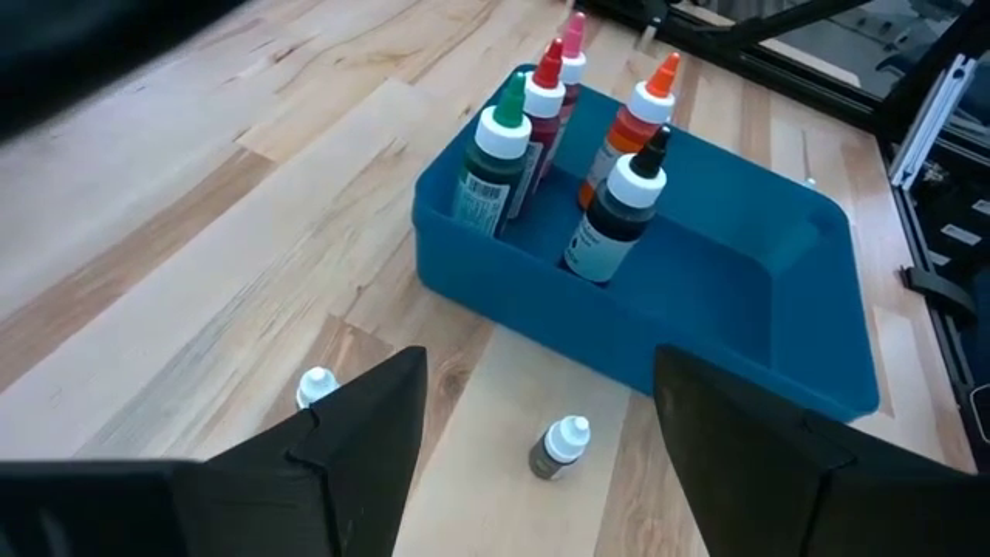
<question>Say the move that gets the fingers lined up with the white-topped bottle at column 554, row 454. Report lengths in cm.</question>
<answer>right 1.5 and down 9.9</answer>
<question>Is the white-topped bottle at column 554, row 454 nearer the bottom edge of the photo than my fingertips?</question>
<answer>yes</answer>
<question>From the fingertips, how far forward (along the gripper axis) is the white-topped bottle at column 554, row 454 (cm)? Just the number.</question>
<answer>9.6</answer>
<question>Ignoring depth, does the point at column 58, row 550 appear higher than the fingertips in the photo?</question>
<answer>no</answer>
